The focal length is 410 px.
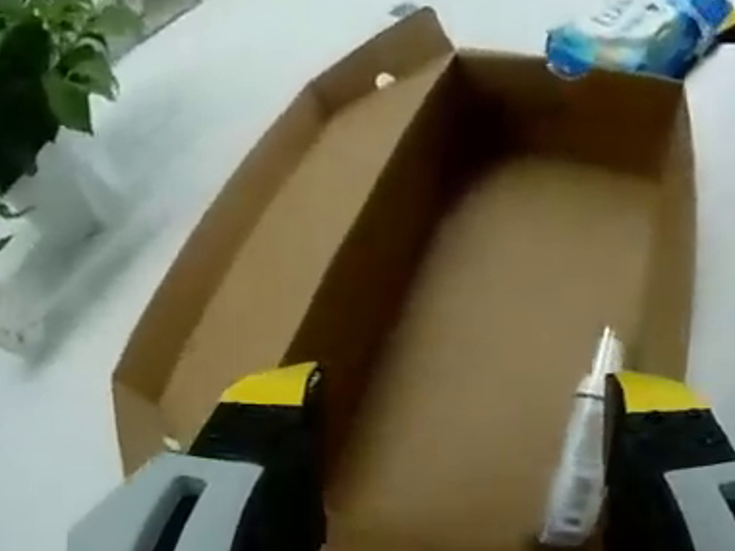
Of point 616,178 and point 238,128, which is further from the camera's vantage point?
point 238,128

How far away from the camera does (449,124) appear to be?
25.2cm

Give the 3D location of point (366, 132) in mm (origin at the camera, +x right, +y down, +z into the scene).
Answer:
(-2, -91, 254)

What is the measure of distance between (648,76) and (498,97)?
103 mm

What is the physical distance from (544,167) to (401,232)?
0.125m

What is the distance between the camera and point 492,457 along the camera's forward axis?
0.201m

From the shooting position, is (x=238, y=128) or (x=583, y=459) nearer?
(x=583, y=459)

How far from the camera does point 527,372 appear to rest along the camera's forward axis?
0.215 metres

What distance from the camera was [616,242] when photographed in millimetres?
228

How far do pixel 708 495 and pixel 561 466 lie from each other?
0.137 metres

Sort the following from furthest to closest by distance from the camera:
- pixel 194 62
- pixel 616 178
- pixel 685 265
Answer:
pixel 194 62 > pixel 616 178 > pixel 685 265

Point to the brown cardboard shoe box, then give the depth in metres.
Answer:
[496,277], 0.246 metres

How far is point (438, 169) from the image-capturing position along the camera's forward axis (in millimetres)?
255

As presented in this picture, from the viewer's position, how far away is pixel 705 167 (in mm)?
227

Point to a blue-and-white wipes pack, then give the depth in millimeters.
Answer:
[641, 28], 229 millimeters

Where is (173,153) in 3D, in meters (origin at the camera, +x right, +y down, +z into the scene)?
(-0.238, -0.130, 0.435)

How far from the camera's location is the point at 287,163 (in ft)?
1.091

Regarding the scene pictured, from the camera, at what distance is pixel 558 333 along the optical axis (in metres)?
0.218

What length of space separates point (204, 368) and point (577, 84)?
29.1 cm
